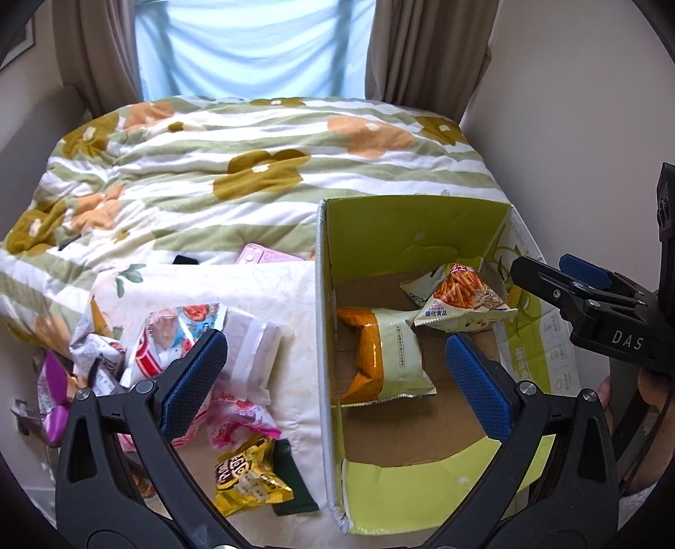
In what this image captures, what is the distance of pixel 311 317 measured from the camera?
326 mm

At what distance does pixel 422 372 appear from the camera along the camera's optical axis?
244 mm

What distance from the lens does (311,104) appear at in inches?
37.87

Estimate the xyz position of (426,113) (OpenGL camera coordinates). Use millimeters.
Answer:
(442, 716, -1076)

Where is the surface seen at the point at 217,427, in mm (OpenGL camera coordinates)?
(-121, -171, -203)

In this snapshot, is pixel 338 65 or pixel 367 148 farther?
pixel 338 65

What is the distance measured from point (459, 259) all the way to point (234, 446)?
374mm

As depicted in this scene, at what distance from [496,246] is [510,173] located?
0.778 meters

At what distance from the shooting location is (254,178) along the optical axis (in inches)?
27.15

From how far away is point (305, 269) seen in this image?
0.370 m

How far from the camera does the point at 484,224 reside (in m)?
0.306

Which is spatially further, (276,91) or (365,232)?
(276,91)

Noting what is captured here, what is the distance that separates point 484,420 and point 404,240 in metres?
0.262

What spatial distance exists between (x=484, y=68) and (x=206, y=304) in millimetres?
1363

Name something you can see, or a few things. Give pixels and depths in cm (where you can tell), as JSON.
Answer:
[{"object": "orange-and-cream snack bag", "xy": [382, 355], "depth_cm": 24.5}, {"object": "green cardboard box", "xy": [405, 228], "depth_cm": 30.5}, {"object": "yellow packet", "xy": [247, 477]}, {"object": "pink phone", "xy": [264, 256], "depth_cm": 59.4}, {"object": "fries-print snack bag", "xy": [464, 302], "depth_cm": 26.1}, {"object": "white cloth", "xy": [270, 292], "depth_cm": 34.4}]

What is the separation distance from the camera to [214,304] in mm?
305

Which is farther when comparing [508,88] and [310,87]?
[310,87]

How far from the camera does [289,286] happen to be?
1.153 feet
